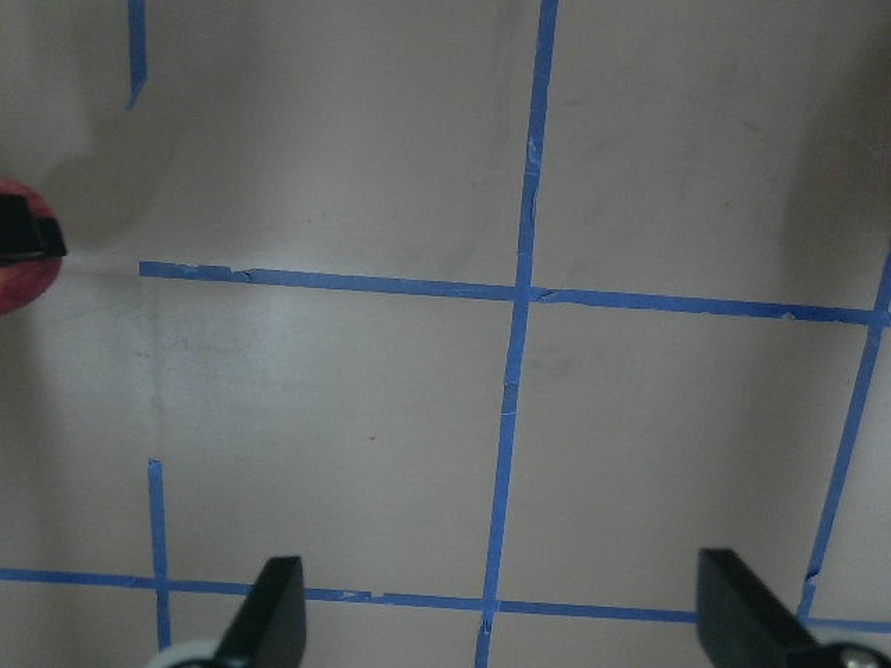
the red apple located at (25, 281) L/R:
left
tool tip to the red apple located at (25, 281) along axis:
7 in
